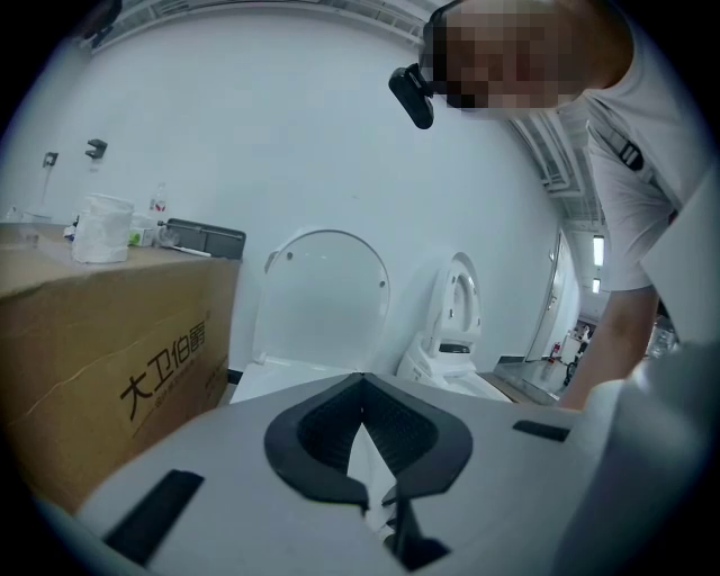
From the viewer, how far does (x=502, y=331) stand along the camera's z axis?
129.3 cm

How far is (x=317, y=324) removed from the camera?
1.528ft

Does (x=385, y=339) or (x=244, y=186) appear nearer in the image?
(x=244, y=186)

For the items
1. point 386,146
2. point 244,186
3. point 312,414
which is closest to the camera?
point 312,414

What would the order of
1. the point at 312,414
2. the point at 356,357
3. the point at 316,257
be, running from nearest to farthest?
the point at 312,414 < the point at 316,257 < the point at 356,357

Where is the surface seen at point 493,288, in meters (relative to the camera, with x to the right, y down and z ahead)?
(1.032, 0.010, 1.130)

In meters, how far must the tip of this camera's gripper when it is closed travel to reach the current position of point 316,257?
0.387

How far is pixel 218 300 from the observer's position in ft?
1.622

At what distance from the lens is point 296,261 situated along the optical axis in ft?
1.416

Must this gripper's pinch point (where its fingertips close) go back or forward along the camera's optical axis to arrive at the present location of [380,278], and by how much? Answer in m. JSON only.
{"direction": "forward", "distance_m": 0.403}

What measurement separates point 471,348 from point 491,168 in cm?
132.7

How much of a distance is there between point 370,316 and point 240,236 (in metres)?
0.525

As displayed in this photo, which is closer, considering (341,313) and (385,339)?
(341,313)

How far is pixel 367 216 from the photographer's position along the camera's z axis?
2.493 feet

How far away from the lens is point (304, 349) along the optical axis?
46.2cm

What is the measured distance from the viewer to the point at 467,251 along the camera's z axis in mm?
981

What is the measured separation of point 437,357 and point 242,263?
95.7cm

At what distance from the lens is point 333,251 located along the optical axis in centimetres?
46.2

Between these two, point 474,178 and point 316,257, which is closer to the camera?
point 316,257

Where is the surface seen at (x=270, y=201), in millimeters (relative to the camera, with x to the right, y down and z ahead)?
(-383, -363, 629)

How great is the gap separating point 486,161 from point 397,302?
4.203 feet

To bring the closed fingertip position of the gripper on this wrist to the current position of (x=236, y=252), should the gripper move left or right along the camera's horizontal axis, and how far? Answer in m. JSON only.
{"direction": "left", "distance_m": 0.438}

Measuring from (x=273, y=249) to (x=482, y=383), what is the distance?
1.223 meters

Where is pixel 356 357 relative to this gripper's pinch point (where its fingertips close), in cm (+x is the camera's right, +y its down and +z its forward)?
(-2.3, 17.3, 41.4)

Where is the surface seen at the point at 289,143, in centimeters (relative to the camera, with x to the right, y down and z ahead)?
(-31.8, -64.6, 59.5)

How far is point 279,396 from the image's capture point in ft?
0.240

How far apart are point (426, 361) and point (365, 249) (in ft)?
1.807
